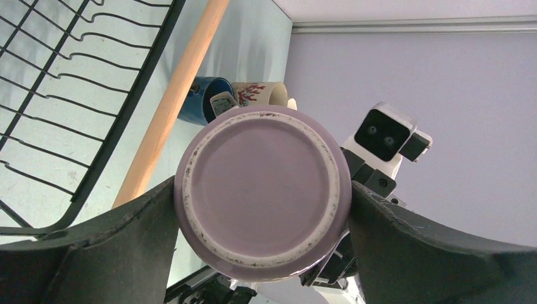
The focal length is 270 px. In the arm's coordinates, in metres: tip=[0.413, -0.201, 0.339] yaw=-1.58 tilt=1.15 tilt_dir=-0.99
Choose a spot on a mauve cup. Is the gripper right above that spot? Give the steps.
Mauve cup: at (261, 193)
Where the gripper would land: (4, 123)
Error right in the picture ≈ -0.023 m, ignoring height (the point only appears right of the landing spot because of the viewpoint)
Error up in the picture ≈ 0.008 m, ignoring height (the point only appears below the landing spot because of the viewpoint)
Picture right, in the arm's axes = (cos(yaw), sin(yaw)) = (cos(-1.58), sin(-1.58)) = (-0.009, -1.000)
Picture up, in the arm's axes = (-sin(yaw), cos(yaw)) = (1.000, -0.009)
Move = error right * picture right + error up * picture up = -0.023 * (-0.009, -1.000) + 0.008 * (1.000, -0.009) = (0.008, 0.023) m
New position = tip + move = (0.413, -0.201) + (0.008, 0.023) = (0.421, -0.178) m
Length of the move = sqrt(0.008^2 + 0.023^2) = 0.024 m
Lined up (within 0.02 m)? 0.024 >= 0.02, so no
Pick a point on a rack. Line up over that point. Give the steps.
Rack: at (68, 53)
Where the gripper would land: (4, 123)
Error right in the picture ≈ 0.079 m
Error up in the picture ≈ 0.073 m
Picture right, in the arm's axes = (cos(yaw), sin(yaw)) = (cos(-1.58), sin(-1.58)) = (-0.009, -1.000)
Picture up, in the arm's axes = (-sin(yaw), cos(yaw)) = (1.000, -0.009)
Move = error right * picture right + error up * picture up = 0.079 * (-0.009, -1.000) + 0.073 * (1.000, -0.009) = (0.072, -0.080) m
New position = tip + move = (0.413, -0.201) + (0.072, -0.080) = (0.485, -0.281) m
Length of the move = sqrt(0.072^2 + (-0.080)^2) = 0.108 m
Lined up before moving (within 0.02 m)? 0.108 >= 0.02, so no
